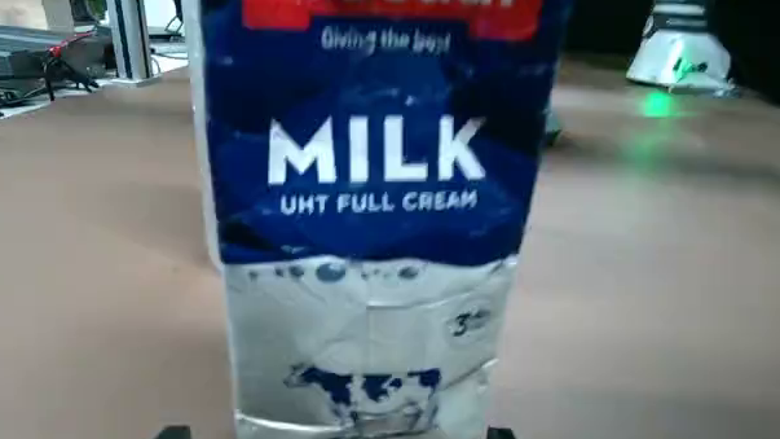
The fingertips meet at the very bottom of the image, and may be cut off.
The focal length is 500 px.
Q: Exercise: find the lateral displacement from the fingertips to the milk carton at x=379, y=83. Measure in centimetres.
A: Right: 1.1 cm.
